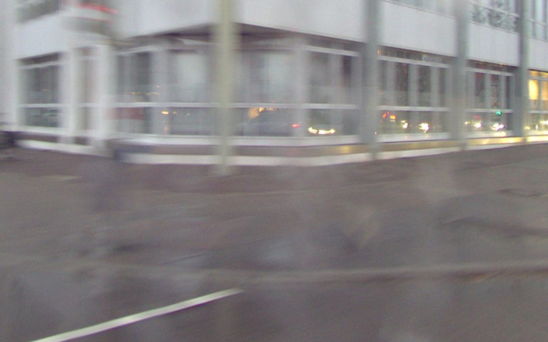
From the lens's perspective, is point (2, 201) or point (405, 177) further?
point (405, 177)

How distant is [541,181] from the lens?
1224 centimetres

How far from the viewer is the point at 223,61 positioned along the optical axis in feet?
38.6

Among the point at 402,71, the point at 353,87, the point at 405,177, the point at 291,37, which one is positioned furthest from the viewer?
the point at 402,71

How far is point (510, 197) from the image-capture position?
10.2 meters

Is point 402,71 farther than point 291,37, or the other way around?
point 402,71

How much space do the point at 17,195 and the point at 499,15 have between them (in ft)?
74.7

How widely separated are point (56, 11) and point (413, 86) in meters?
12.1

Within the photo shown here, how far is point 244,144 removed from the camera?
45.8 feet

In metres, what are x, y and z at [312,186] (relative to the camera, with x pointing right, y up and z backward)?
(0.72, -0.28, -10.88)

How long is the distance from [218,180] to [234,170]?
0.96m

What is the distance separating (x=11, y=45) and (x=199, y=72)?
421 inches

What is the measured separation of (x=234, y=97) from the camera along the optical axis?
1198 centimetres

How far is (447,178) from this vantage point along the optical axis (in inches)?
486

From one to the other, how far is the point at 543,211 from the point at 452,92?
11.2 metres

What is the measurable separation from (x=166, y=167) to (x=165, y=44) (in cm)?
312

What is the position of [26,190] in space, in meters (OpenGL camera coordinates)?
(-4.49, -0.36, -9.52)

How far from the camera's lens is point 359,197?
9.72 m

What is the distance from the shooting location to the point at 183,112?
14.0 m

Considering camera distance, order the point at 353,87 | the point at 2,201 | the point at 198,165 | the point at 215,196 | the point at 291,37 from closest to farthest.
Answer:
the point at 2,201, the point at 215,196, the point at 198,165, the point at 291,37, the point at 353,87

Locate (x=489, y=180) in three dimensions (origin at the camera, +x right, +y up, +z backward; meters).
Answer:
(4.45, -0.16, -12.08)

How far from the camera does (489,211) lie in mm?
8854

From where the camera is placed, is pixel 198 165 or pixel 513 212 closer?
pixel 513 212
